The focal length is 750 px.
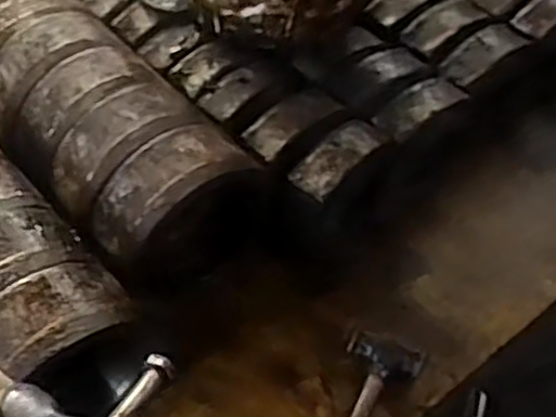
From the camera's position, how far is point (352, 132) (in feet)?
3.247

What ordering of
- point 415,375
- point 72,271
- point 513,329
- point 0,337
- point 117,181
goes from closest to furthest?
point 0,337
point 72,271
point 117,181
point 415,375
point 513,329

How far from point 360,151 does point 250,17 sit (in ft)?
0.779

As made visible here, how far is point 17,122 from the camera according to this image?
3.087 ft

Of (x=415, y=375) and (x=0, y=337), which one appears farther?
(x=415, y=375)

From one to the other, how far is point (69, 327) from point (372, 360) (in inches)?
16.56

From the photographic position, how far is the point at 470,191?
1.179 meters

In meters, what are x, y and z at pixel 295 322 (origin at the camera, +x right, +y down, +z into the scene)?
(0.021, 0.150, 0.997)

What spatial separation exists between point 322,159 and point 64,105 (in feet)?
1.079

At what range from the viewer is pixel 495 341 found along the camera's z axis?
1.045m

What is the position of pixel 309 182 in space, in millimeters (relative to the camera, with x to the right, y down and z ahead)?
(37, -32, 940)

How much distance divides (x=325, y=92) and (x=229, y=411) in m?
0.462

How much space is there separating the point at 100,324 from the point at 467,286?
0.589m

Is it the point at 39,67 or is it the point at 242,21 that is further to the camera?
the point at 242,21

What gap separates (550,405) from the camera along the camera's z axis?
1.013 m

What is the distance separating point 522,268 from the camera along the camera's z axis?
1.116 m

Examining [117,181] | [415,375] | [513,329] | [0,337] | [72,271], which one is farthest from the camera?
[513,329]

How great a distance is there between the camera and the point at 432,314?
1064 millimetres

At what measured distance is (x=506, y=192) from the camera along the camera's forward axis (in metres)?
1.205

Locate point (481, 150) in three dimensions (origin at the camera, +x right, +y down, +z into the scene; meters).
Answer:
(0.306, -0.089, 1.214)

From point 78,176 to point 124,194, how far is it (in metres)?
0.073

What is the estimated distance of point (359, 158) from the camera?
96.0 cm

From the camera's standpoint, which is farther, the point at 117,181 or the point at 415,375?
the point at 415,375
